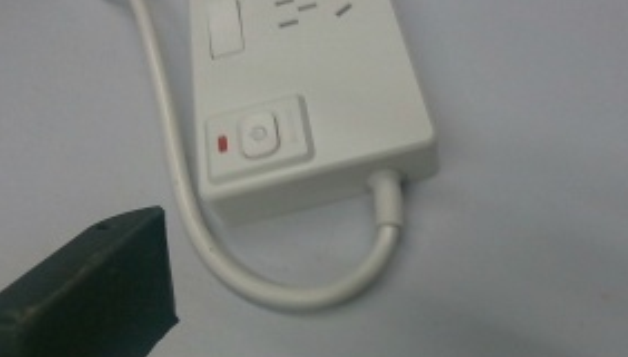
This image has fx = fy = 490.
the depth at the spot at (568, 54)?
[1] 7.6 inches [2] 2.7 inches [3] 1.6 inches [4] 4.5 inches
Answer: 1
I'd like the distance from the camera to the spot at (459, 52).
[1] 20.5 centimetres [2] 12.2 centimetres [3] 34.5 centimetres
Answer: 1
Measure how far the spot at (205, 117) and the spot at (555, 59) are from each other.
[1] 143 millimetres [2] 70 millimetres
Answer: 1
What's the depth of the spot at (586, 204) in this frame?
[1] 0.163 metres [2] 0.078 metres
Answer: 1
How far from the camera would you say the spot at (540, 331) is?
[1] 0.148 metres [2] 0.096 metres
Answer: 1
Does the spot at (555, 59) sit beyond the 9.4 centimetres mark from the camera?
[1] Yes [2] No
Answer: 1
